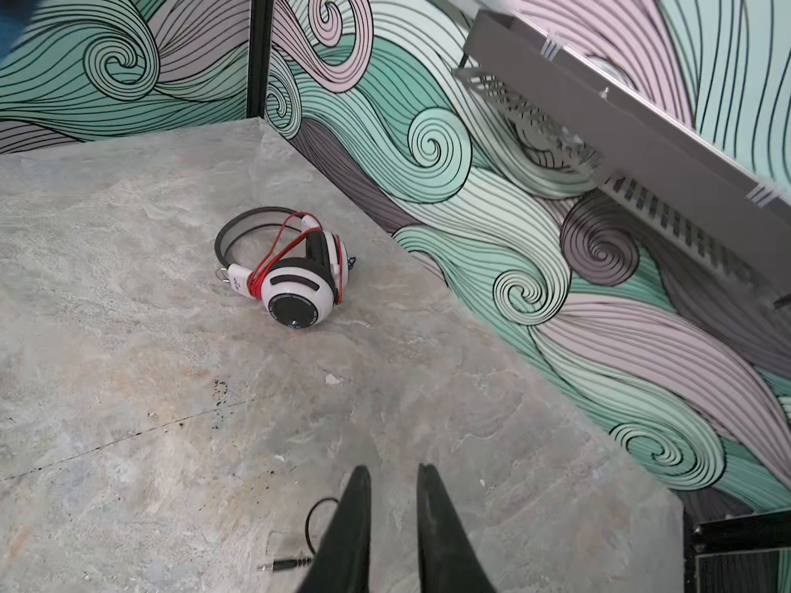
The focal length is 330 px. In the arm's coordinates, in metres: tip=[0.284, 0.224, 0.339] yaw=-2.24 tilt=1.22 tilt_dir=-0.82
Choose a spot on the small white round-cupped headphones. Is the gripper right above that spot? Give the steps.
Small white round-cupped headphones: pixel (298, 285)
Where the gripper would land: (264, 571)
Offset right in the image: about -0.028 m, after correcting for the viewing angle (in raw pixels, the point is right of the landing spot)
Offset up in the image: about 0.269 m
Image right, in the arm's axes = (cos(yaw), sin(yaw)) = (cos(-2.24), sin(-2.24)) = (-0.620, -0.784)
Image up, in the arm's axes = (-sin(yaw), cos(yaw)) = (0.784, -0.620)
Move = offset right * image right + offset up * image up = -0.028 * (-0.620, -0.784) + 0.269 * (0.784, -0.620) = (0.228, -0.145) m
Target = tip + move = (0.284, 0.224) + (0.228, -0.145) = (0.512, 0.079) m
Distance to move = sqrt(0.228^2 + (-0.145)^2) = 0.270 m
Lined up (within 0.02 m)? 0.270 >= 0.02, so no
